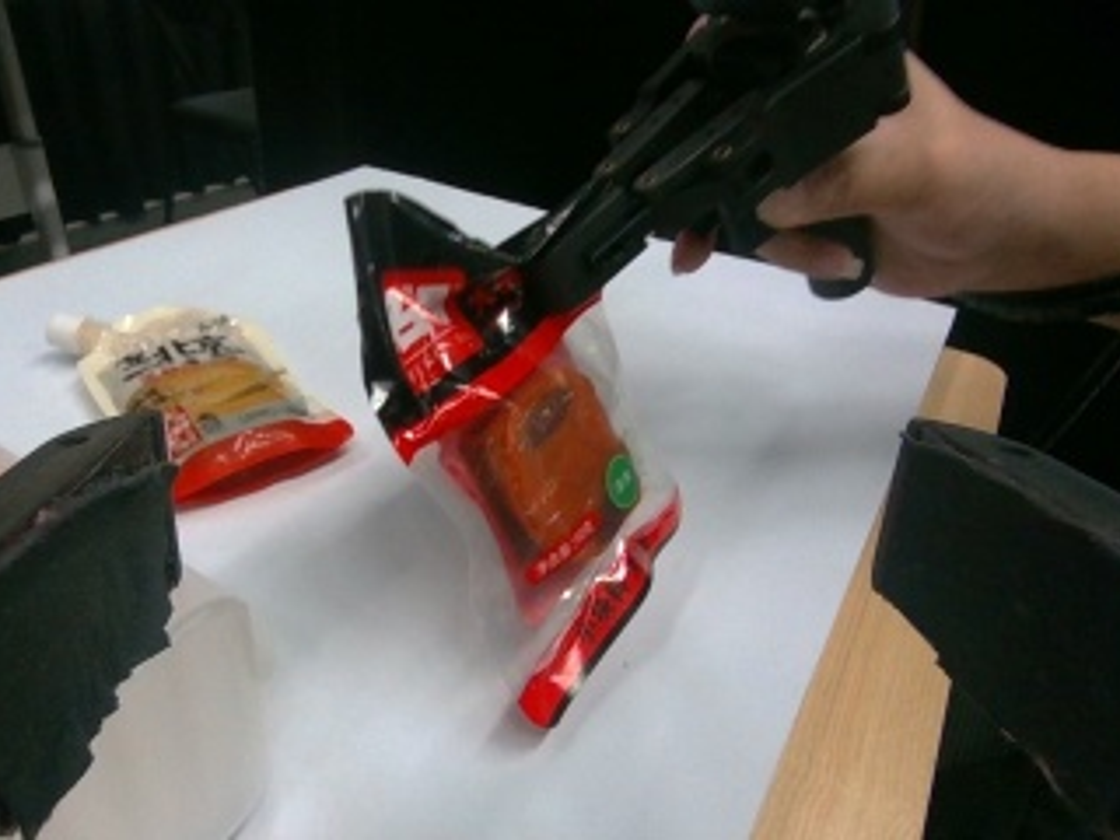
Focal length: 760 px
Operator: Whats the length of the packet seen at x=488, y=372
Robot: 144mm
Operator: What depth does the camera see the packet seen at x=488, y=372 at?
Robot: 216mm
